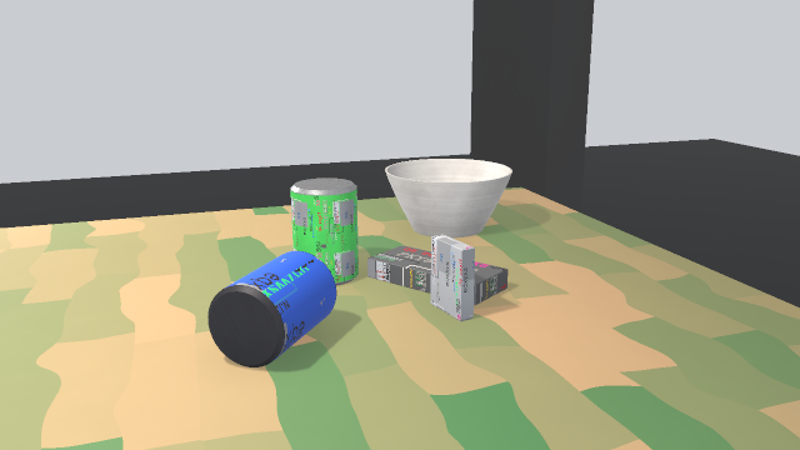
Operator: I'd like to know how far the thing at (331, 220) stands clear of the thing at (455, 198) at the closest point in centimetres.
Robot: 13.2
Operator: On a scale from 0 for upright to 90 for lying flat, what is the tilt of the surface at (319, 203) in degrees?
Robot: 0
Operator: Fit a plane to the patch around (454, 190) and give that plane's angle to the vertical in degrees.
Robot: 21
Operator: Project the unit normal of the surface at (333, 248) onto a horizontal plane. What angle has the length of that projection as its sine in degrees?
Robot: 90
